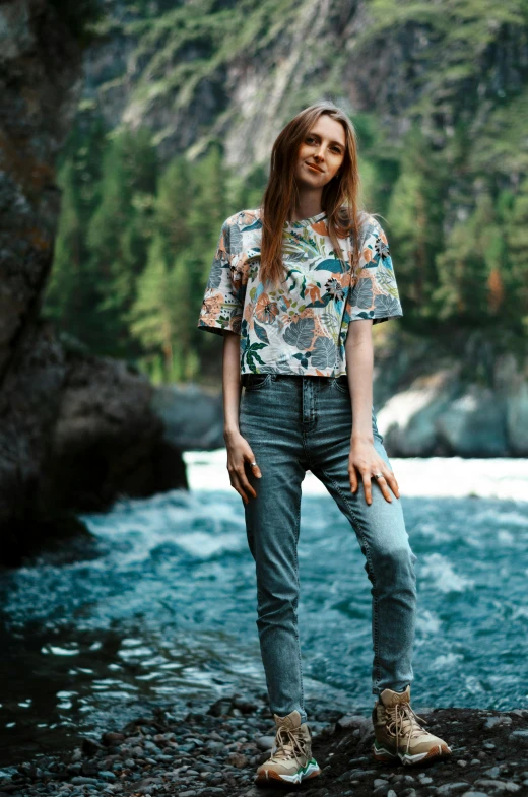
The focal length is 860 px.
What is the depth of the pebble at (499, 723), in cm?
339.8
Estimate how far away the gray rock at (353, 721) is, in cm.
401.2
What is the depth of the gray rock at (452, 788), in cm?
265.0
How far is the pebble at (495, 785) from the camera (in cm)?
260.4
